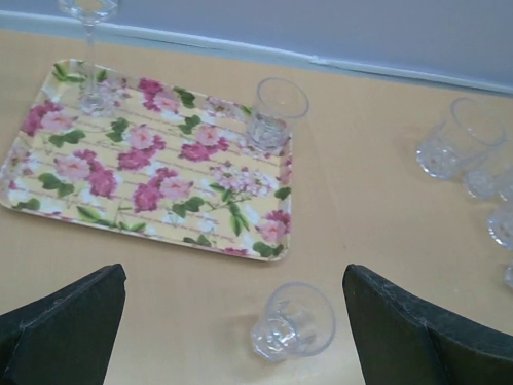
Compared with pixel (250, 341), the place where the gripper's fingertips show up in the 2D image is higher.
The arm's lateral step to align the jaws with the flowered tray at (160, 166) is 0.092 m to the left.
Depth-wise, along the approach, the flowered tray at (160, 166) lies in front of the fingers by 0.255 m.
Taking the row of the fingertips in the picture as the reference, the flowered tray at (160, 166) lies above it.
